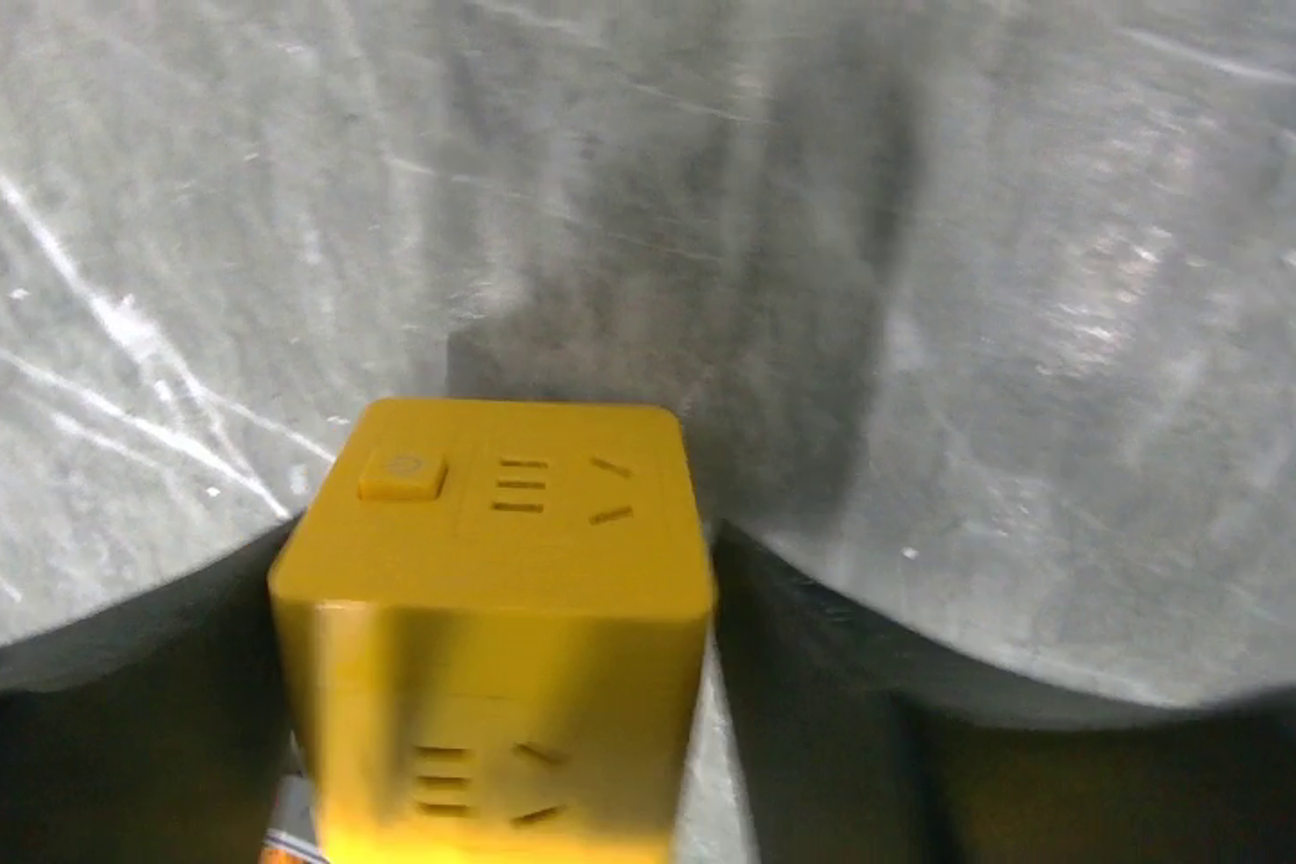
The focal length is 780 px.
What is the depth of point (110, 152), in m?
0.163
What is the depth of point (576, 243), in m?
0.140
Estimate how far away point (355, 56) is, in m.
0.137
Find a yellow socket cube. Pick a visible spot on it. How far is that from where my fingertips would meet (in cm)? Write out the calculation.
Where the fingertips would meet: at (518, 528), depth: about 14.9 cm
Yellow socket cube: at (497, 603), depth: about 9.9 cm
Ahead = object depth - fingertip depth = 9.9 - 14.9 = -5.0 cm
Right of the fingertips: about -0.1 cm
Down from the fingertips: about 0.4 cm
Straight-line distance = sqrt(ahead^2 + right^2 + down^2) = sqrt((-5.0)^2 + (-0.1)^2 + 0.4^2) = 5.0 cm
